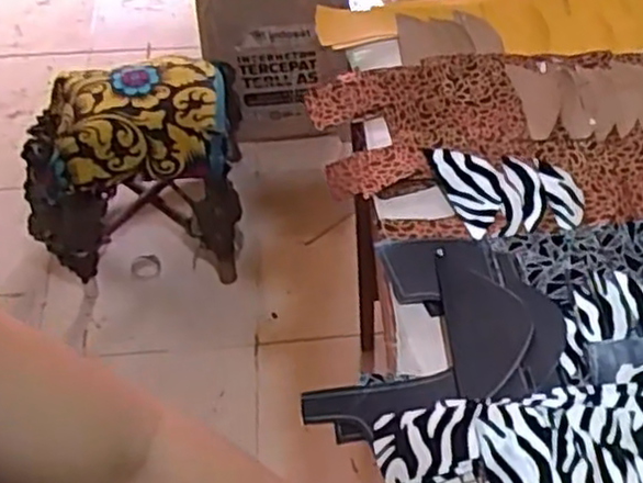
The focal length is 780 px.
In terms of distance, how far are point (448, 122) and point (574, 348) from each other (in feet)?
0.881

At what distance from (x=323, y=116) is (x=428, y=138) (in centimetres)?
11.5

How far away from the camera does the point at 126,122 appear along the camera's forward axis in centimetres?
133.7

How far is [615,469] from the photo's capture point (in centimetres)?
54.8

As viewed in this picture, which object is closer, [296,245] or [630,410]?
[630,410]

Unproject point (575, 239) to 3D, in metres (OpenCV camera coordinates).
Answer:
(0.226, -0.001, 0.674)

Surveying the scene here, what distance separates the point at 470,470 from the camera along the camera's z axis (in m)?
0.569

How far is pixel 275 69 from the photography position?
161.0cm

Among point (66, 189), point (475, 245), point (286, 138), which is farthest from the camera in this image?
point (286, 138)

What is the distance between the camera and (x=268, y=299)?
61.20 inches

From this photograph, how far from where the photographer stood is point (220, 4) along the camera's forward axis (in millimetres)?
1509

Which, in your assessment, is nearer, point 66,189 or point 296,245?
point 66,189

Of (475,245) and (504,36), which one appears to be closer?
(475,245)

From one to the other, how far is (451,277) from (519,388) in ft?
0.372

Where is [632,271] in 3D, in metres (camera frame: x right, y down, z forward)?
(0.268, 0.026, 0.649)

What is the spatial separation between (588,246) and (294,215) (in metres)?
1.002

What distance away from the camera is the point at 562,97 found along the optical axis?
0.766m

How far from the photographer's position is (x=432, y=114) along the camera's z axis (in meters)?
0.772

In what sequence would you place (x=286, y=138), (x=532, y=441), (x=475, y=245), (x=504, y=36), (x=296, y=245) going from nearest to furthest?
(x=532, y=441) < (x=475, y=245) < (x=504, y=36) < (x=296, y=245) < (x=286, y=138)

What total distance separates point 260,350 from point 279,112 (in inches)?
20.67

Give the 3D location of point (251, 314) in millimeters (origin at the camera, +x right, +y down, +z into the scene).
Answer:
(-134, 143, 1550)

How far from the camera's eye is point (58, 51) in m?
2.066

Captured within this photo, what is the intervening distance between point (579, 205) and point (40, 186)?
3.501 ft
